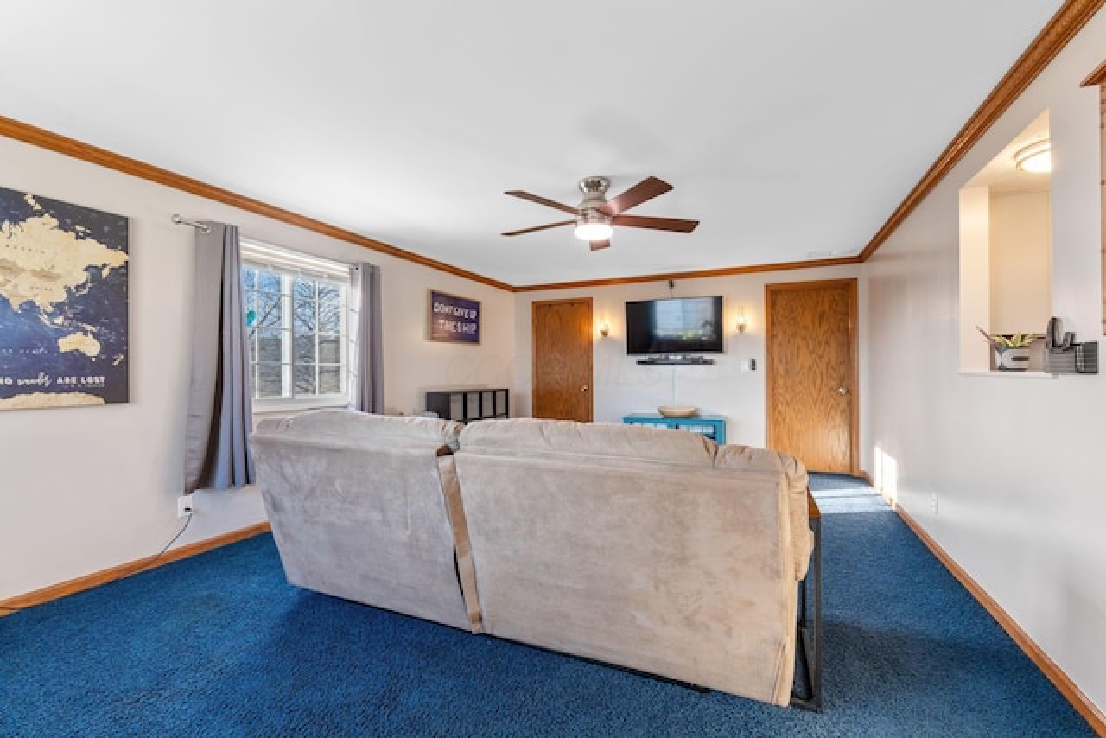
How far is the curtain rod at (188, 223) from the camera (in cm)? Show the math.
Opposite edges: (170, 217), (210, 228)
True span ~ 25.3 cm
Span in pixels = sqrt((210 - 170)**2 + (228 - 217)**2) = 41 px
Focal length ~ 470 px
Distance from the camera = focal length * true span / span in pixels = 470 * 25.3 / 41 = 290.0 cm
